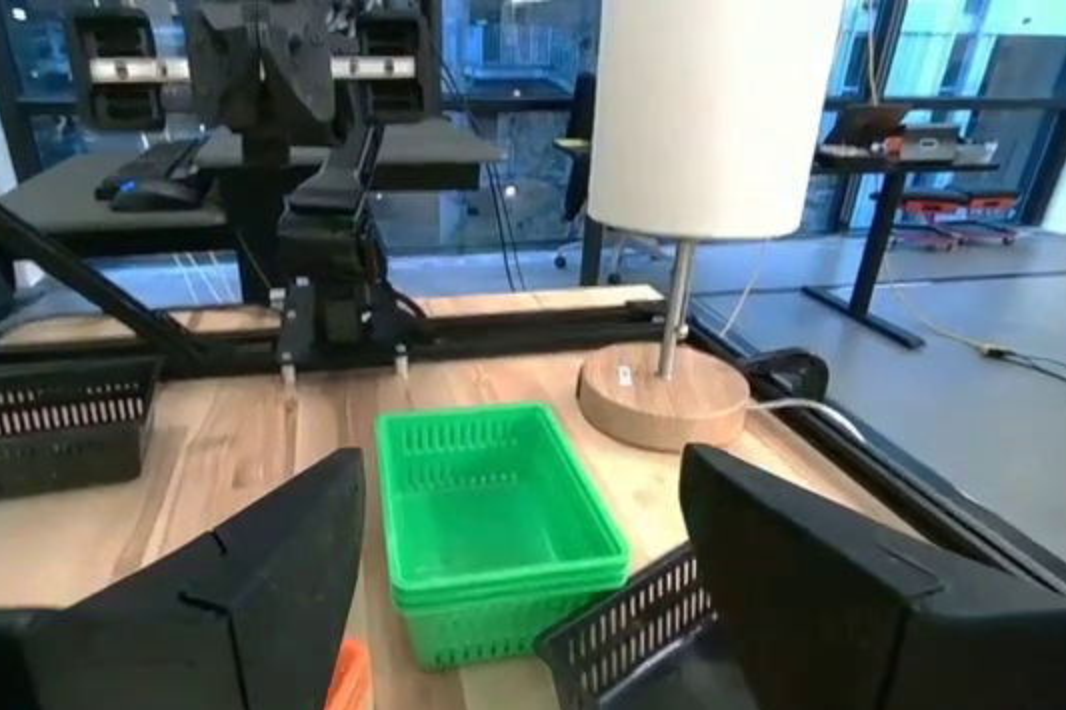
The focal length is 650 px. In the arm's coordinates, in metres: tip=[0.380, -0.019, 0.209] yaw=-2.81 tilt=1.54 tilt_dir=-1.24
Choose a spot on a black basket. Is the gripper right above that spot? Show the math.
Black basket: at (631, 653)
Spot straight below the gripper: below the image
Error right in the image ≈ 0.074 m
Error up in the image ≈ 0.146 m
Image right, in the arm's axes = (cos(yaw), sin(yaw)) = (cos(-2.81), sin(-2.81)) = (-0.946, -0.326)
Image up, in the arm's axes = (-sin(yaw), cos(yaw)) = (0.326, -0.946)
Move = error right × image right + error up × image up = 0.074 × (-0.946, -0.326) + 0.146 × (0.326, -0.946) = (-0.022, -0.162) m
Target = tip + move = (0.380, -0.019) + (-0.022, -0.162) = (0.358, -0.181) m
Distance to move = √((-0.022)² + (-0.162)²) = 0.163 m
Lined up (within 0.02 m)? 0.163 ≥ 0.02, so no
